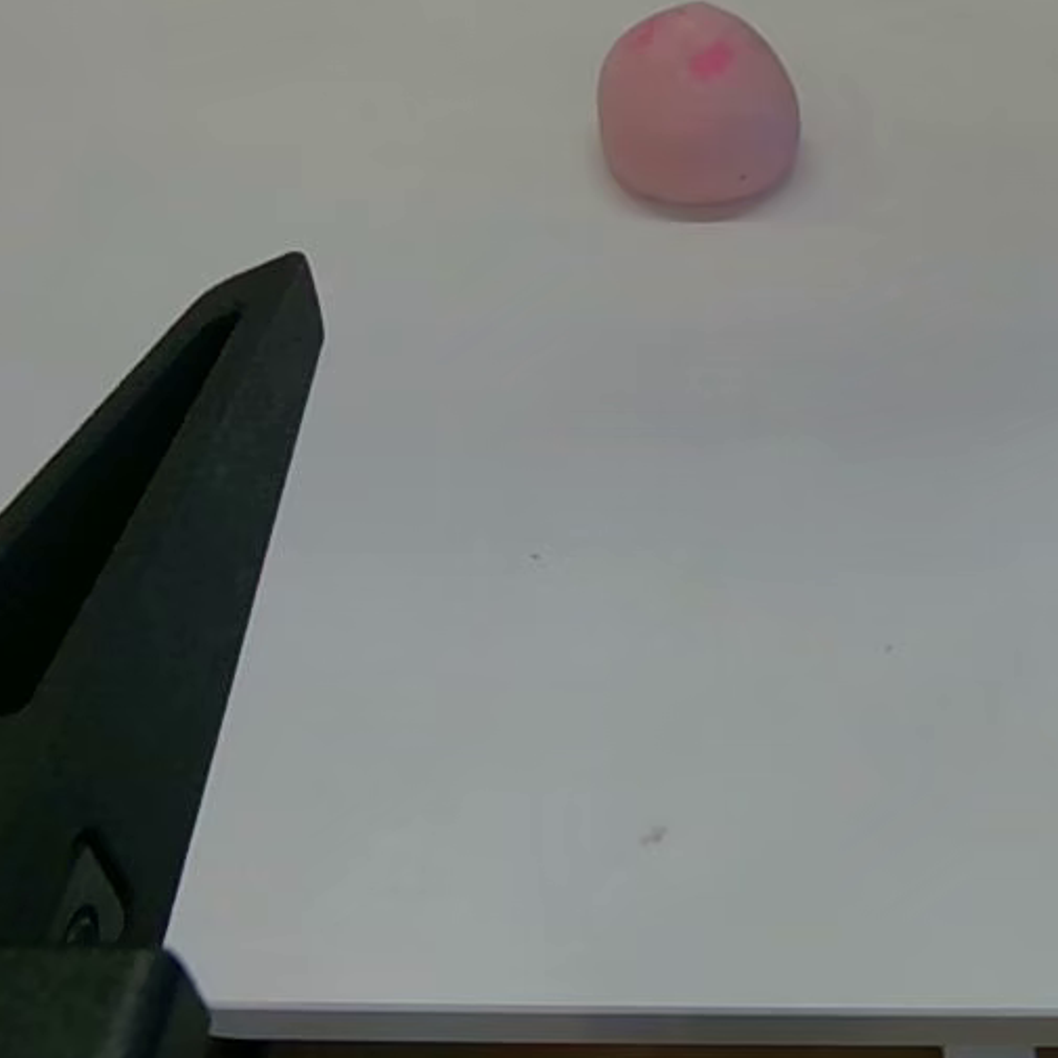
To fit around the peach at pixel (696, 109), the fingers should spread 0.059 m.
